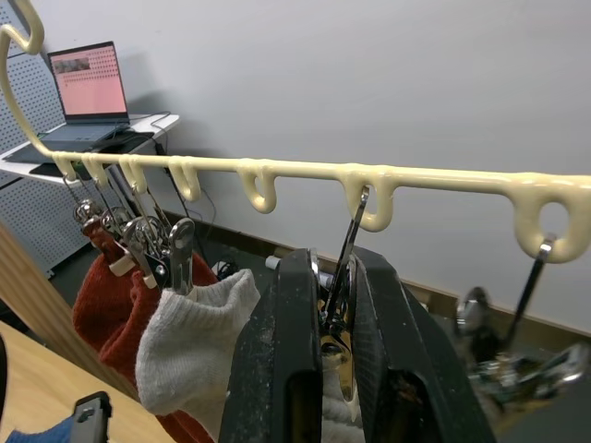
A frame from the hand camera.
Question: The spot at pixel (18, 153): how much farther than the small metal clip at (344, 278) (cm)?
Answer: Around 104.7 centimeters, I think.

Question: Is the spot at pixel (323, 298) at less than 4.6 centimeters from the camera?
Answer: no

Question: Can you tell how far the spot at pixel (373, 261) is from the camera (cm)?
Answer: 8.6 centimeters.

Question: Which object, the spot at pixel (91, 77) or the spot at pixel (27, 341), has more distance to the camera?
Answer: The spot at pixel (91, 77) is more distant.

